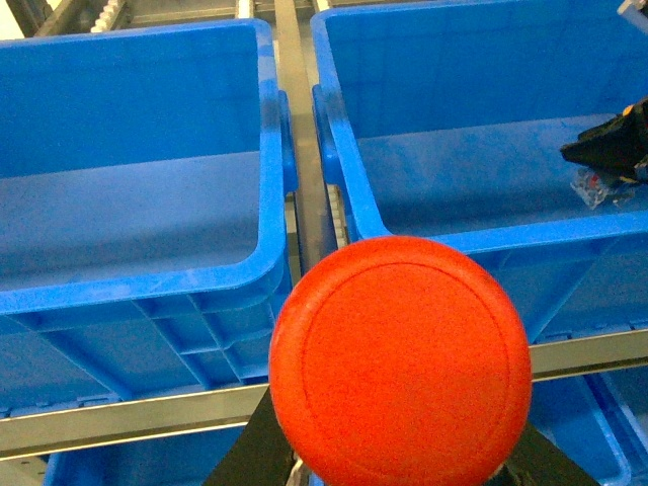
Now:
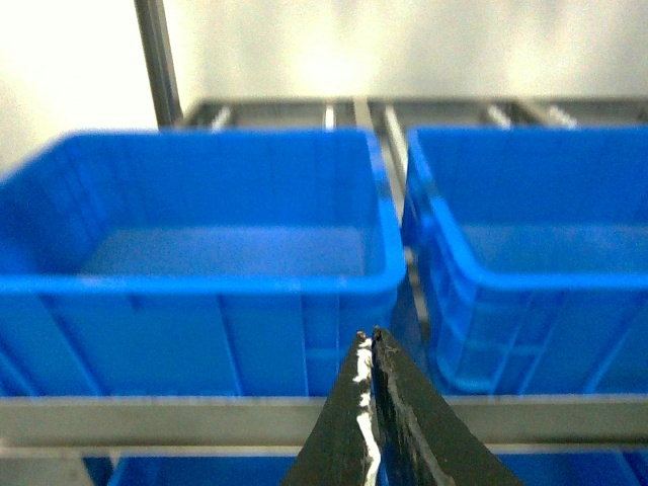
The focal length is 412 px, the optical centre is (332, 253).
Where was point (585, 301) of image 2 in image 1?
[528, 257]
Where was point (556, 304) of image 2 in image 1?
[490, 264]
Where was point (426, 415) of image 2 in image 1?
on the gripper
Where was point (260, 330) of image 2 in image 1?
[107, 337]
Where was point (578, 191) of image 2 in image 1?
[534, 79]
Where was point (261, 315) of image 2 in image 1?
[97, 323]
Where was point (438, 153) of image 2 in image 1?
[359, 44]
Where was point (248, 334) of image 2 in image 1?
[93, 343]
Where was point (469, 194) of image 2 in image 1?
[403, 95]
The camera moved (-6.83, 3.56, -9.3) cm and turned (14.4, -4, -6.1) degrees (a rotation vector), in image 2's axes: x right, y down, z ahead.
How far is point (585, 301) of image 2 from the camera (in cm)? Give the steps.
In image 1: (528, 257)
Lens distortion: small
Corrected for the turn = (528, 257) rotated by (-14.4, 4, 6.1) degrees = (567, 390)
Shift in y = 390 - 301 = 89 px
Pixels from centre = 390 - 253 = 137 px
Depth = (focal length * move down - pixels from centre * move ahead) / shift = (412 * 3.56 - 137 * (-9.3)) / 89 = (1466.72 - (-1274.1)) / 89 = 2740.82 / 89 = 30.8 cm
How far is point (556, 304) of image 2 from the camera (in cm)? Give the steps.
In image 1: (490, 264)
Lens distortion: small
Corrected for the turn = (490, 264) rotated by (-14.4, 4, 6.1) degrees = (524, 393)
Shift in y = 393 - 304 = 89 px
Pixels from centre = 393 - 253 = 140 px
Depth = (focal length * move down - pixels from centre * move ahead) / shift = (412 * 3.56 - 140 * (-9.3)) / 89 = (1466.72 - (-1302)) / 89 = 2768.72 / 89 = 31.1 cm
